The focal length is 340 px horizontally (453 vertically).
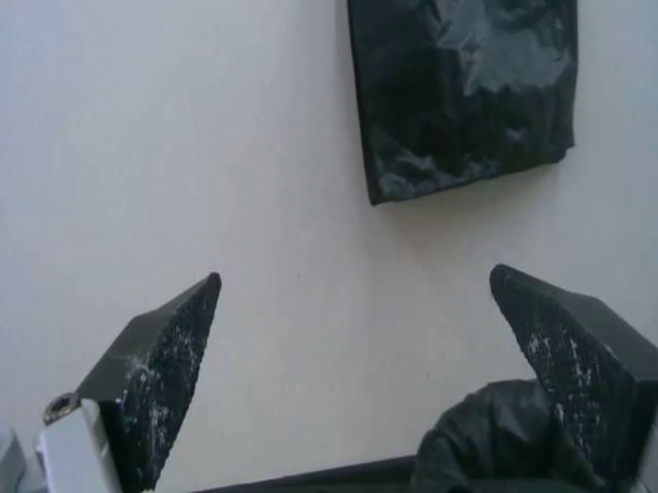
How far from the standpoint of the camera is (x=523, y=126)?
42.2 cm

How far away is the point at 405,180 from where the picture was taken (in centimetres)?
42.1

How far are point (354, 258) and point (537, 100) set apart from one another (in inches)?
11.37

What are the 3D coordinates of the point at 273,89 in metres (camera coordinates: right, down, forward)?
(-0.072, -0.160, 0.443)

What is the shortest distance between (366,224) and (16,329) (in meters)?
0.551

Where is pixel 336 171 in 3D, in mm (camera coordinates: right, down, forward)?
(12, -84, 482)

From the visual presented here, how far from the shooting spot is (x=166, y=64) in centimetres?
42.3

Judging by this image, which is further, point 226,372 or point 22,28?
point 226,372

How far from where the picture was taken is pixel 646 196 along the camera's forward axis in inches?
19.37

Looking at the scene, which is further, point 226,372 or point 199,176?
point 226,372

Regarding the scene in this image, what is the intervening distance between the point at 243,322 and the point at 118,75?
0.308 m

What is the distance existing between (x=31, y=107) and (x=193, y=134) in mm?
204

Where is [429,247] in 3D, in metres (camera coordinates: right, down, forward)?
(0.157, -0.002, 0.515)

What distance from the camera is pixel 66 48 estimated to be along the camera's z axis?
1.354 feet

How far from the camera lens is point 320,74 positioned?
0.444 metres

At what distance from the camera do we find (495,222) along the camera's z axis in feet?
1.671

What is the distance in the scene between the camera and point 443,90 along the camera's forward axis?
39.6 cm

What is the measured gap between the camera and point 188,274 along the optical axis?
504mm

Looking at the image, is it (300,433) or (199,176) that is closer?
(199,176)

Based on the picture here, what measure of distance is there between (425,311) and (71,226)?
53.6cm

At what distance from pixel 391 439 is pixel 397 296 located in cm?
20.0
